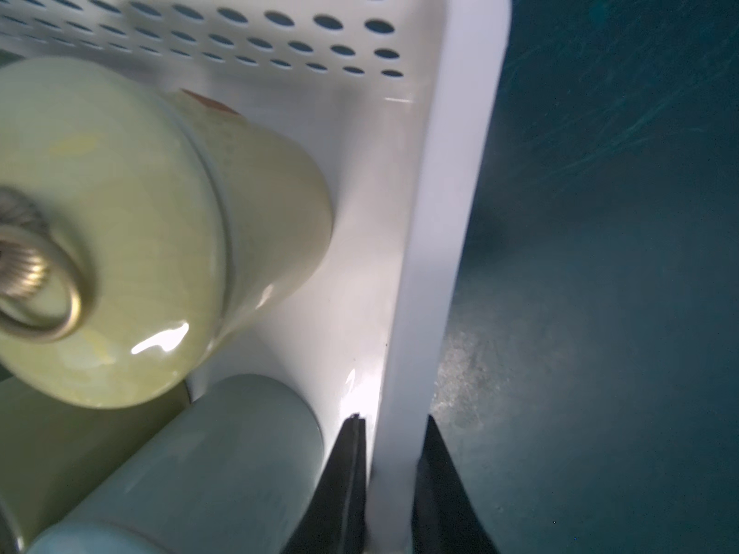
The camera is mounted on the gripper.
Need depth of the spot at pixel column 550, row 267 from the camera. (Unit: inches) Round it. 5 in.
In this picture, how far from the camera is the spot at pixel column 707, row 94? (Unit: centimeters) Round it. 11 cm.
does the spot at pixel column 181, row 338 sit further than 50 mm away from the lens Yes.
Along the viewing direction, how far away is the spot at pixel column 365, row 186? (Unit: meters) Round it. 0.14 m.
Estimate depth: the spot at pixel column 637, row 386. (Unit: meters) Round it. 0.14 m.
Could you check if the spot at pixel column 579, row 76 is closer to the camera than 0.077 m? No.
